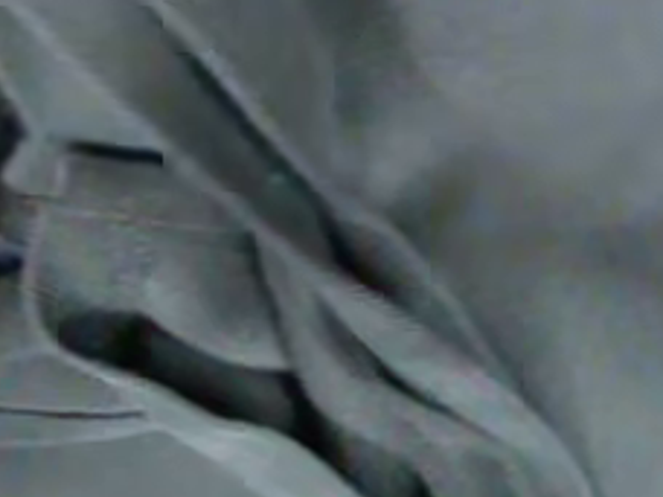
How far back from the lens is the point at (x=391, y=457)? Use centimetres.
16
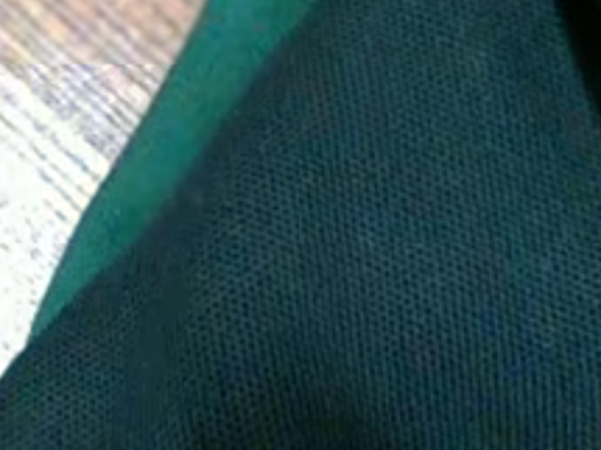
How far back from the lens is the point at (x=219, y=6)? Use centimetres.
14
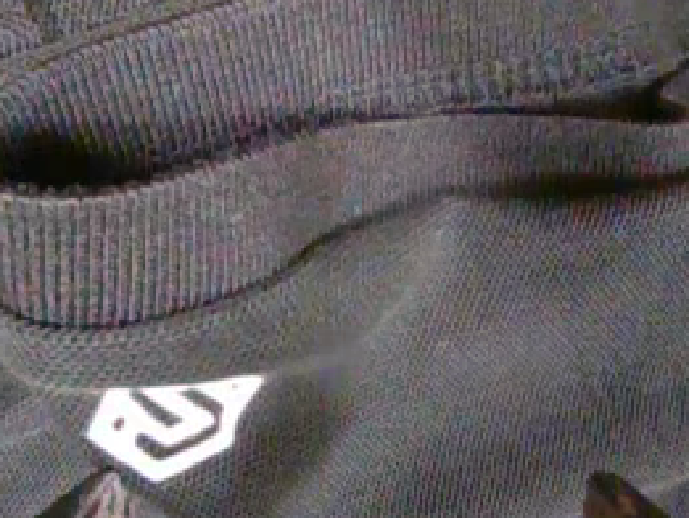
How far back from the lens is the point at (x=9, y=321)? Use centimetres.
10
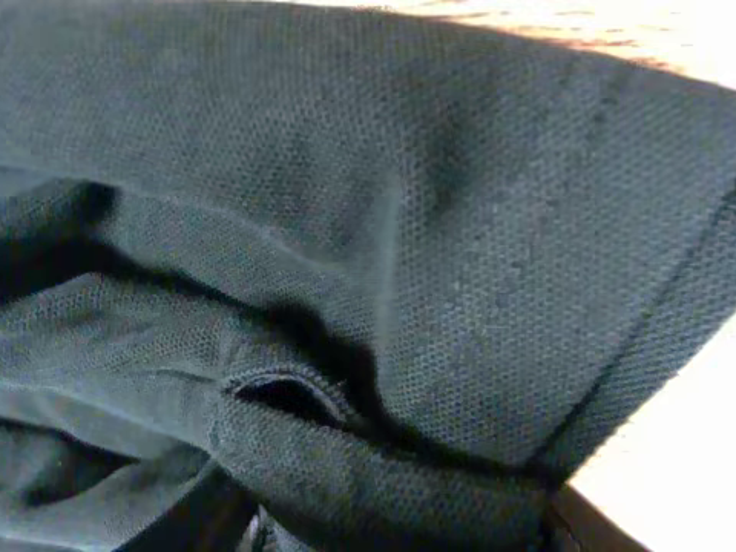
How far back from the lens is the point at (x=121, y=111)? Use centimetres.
7
